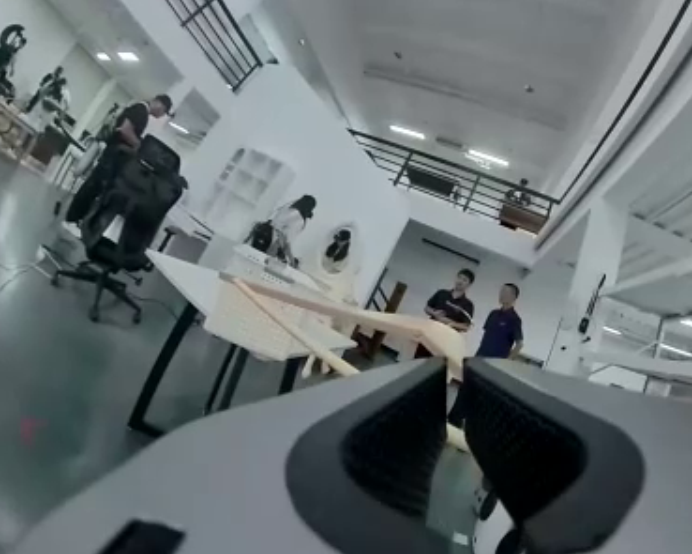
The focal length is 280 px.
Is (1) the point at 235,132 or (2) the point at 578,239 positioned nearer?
(2) the point at 578,239

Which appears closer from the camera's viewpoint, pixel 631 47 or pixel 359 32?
pixel 631 47

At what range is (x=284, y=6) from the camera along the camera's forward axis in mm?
4208

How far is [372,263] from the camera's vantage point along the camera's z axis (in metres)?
3.21

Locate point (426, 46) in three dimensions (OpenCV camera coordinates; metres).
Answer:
(1.361, -4.791, 4.565)

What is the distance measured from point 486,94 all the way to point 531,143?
69.07 inches

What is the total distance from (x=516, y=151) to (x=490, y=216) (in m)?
3.26

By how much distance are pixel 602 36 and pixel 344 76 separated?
581.0 centimetres

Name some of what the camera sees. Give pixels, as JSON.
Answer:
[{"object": "hanger", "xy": [317, 301]}]

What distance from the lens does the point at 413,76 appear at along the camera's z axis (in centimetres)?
560.6

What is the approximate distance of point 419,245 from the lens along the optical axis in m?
5.09

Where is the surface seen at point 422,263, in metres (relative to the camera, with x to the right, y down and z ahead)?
(1.361, -0.217, 5.016)

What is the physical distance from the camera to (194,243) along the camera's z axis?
336.5 cm

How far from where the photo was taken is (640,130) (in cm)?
99.3

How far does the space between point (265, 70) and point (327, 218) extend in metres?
3.45

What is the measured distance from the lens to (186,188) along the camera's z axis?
4.23m

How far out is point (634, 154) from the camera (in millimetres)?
1049
